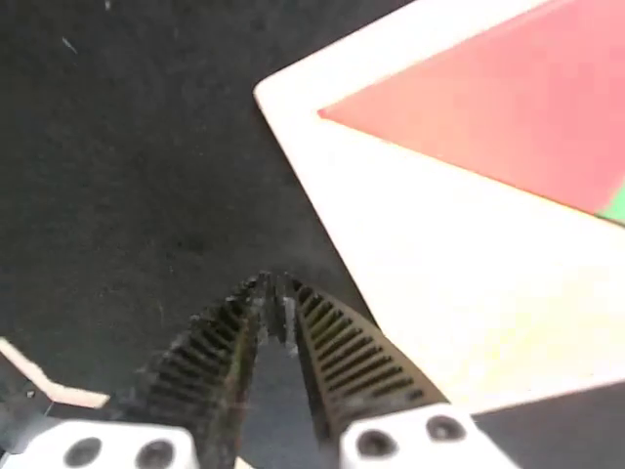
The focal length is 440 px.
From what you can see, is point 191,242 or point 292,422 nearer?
point 191,242

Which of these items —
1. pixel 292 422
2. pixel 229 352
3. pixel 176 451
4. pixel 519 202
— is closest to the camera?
pixel 176 451

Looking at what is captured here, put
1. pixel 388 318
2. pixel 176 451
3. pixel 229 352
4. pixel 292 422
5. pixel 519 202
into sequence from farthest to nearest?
pixel 292 422, pixel 388 318, pixel 519 202, pixel 229 352, pixel 176 451

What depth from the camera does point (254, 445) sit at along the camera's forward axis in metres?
0.19

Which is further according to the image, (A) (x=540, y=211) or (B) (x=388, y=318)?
(B) (x=388, y=318)

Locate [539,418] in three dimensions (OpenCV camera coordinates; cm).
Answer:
(8.8, 7.2, 16.9)

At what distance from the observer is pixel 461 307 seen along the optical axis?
0.467 feet

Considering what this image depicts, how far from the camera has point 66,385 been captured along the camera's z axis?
0.589 feet

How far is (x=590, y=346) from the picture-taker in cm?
14.8

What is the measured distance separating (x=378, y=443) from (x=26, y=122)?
116mm

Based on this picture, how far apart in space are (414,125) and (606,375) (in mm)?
118

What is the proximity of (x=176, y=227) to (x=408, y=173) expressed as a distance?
0.07m

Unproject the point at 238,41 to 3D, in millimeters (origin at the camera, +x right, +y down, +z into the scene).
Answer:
(-16, -43, 103)

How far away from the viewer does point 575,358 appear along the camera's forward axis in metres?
0.15

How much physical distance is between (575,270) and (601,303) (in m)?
0.02

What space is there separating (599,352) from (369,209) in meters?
0.10

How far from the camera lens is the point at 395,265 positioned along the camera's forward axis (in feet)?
0.45

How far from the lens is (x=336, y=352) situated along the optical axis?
0.318 feet

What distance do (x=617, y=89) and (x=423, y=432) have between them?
0.09 metres

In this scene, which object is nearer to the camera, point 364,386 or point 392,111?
point 364,386

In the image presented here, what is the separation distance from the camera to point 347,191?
0.405ft

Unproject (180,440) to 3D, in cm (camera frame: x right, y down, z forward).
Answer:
(-2.1, 3.5, 7.3)

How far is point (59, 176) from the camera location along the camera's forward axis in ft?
0.41
